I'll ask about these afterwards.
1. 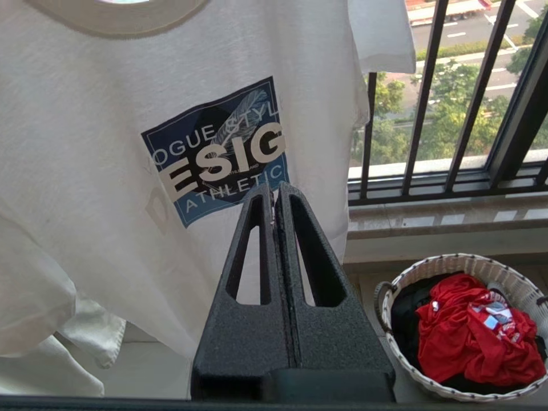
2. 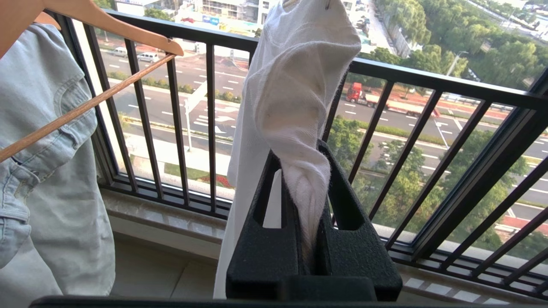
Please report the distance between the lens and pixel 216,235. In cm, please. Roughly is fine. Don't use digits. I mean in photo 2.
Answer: one hundred fourteen centimetres
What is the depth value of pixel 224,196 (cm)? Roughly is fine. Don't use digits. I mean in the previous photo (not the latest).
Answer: thirty-nine centimetres
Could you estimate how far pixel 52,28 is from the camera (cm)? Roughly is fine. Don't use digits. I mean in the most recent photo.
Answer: fifty centimetres
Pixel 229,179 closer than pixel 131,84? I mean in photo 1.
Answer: no
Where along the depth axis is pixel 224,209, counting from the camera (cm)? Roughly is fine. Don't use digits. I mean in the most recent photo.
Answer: one hundred nineteen centimetres
